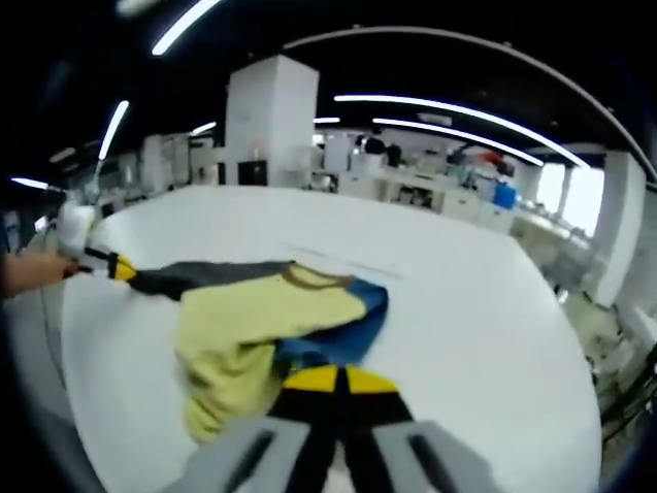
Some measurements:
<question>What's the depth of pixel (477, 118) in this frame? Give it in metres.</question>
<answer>About 3.915 m</answer>
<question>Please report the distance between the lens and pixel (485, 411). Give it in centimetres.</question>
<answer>About 13.9 cm</answer>
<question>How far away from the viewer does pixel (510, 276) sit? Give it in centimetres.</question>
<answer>About 41.1 cm</answer>
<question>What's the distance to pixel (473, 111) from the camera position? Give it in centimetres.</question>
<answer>About 320.9 cm</answer>
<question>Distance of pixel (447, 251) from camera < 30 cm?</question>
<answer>No</answer>
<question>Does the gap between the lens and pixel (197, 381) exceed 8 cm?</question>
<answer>Yes</answer>
